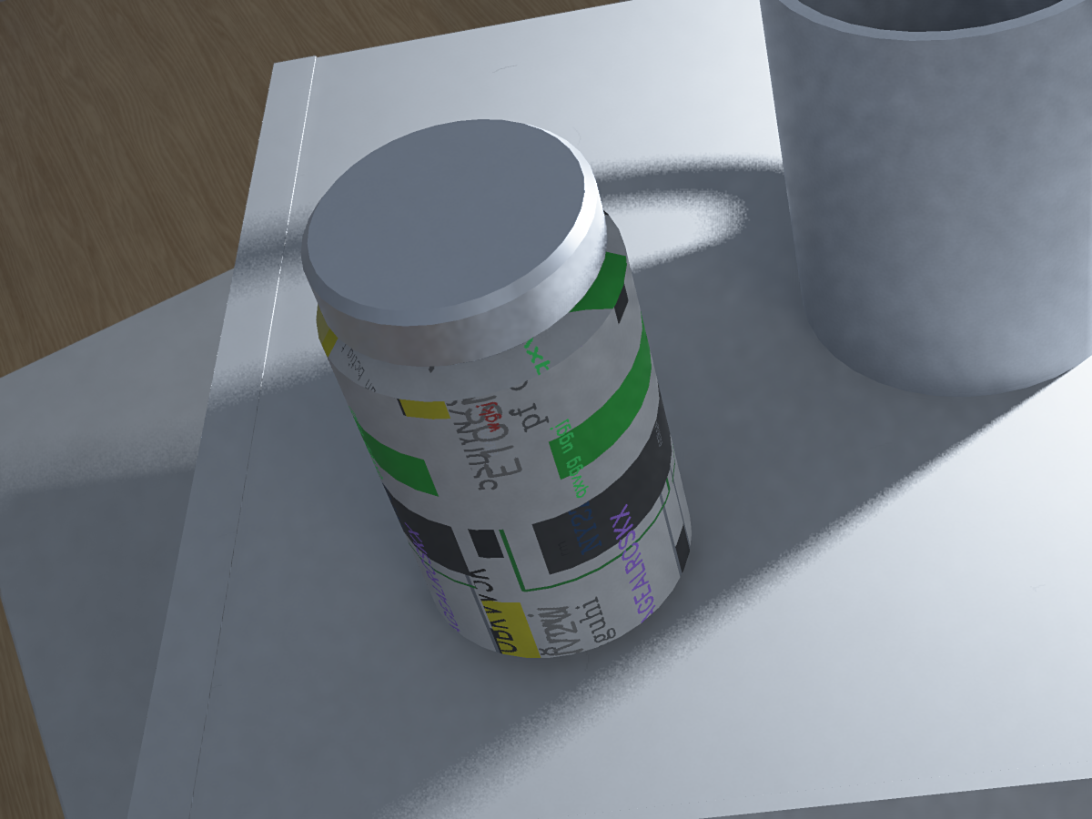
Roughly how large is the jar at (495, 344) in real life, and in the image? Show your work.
True size ≈ 12.2 cm
Edges: (404, 136), (622, 634)
Size in pixels = sqrt((622 - 404)^2 + (634 - 136)^2) = 544 px
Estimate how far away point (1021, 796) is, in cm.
34.9
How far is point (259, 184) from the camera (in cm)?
54.1
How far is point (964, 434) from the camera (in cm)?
41.1
